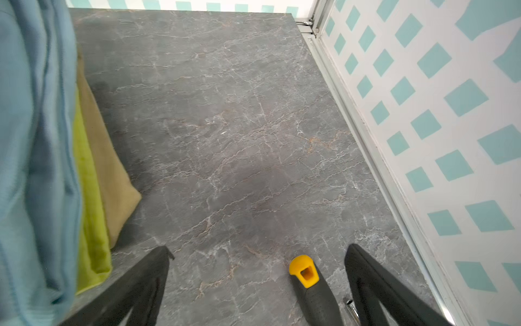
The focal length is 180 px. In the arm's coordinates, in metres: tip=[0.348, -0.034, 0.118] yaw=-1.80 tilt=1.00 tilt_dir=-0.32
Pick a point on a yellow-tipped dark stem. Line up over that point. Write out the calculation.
Yellow-tipped dark stem: pixel (304, 271)
Going straight down, the gripper lands at: (243, 267)
Error right in the image ~ 0.057 m
Error up in the image ~ -0.003 m
Image right, in the arm's axes = (cos(yaw), sin(yaw)) = (cos(-1.80), sin(-1.80)) = (-0.227, -0.974)
Image up, in the arm's axes = (-sin(yaw), cos(yaw)) = (0.974, -0.227)
Move = error right * image right + error up * image up = 0.057 * (-0.227, -0.974) + (-0.003) * (0.974, -0.227) = (-0.016, -0.055) m
Goal = tip + move = (0.348, -0.034) + (-0.016, -0.055) = (0.332, -0.089) m
Length of the move = sqrt((-0.016)**2 + (-0.055)**2) = 0.057 m
Lined up already (within 0.02 m)? 0.057 >= 0.02, so no
